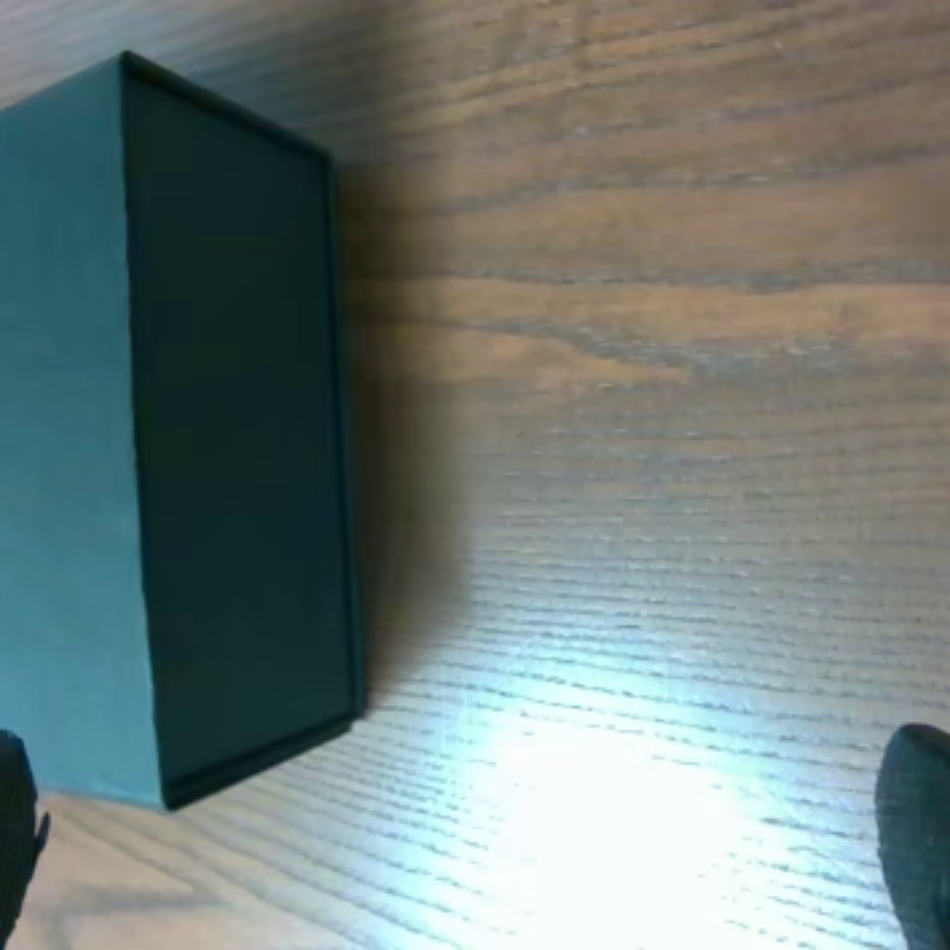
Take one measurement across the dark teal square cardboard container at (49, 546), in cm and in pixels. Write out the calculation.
Physical size ≈ 17.6 cm
Edges: (32, 98), (58, 787)
Size in the image = √((58 − 32)² + (787 − 98)²) = 689 px
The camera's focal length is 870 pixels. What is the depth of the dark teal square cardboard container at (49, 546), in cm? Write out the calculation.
Distance from the camera = focal length × physical size ÷ size in the image = 870 × 17.6 ÷ 689 = 22.2 cm
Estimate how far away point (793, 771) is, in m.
0.209
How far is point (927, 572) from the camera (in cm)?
19.4
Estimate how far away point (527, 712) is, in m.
0.246
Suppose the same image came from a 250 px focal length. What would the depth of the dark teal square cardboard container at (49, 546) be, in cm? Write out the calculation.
Distance from the camera = focal length × physical size ÷ size in the image = 250 × 17.6 ÷ 689 = 6.4 cm
